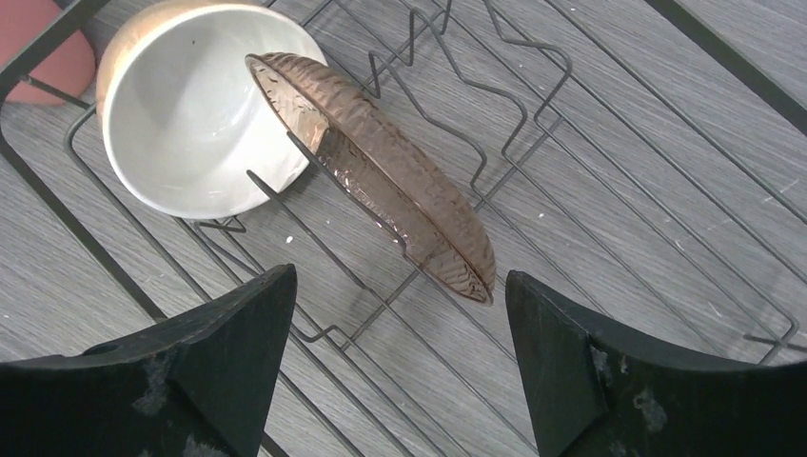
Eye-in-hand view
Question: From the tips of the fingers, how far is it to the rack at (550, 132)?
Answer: 16.8 centimeters.

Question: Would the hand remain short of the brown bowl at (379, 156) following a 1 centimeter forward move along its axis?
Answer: Yes.

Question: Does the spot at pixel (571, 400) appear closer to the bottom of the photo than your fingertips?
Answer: Yes.

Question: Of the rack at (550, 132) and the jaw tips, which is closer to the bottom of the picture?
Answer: The jaw tips.

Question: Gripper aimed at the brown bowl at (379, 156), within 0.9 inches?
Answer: No.

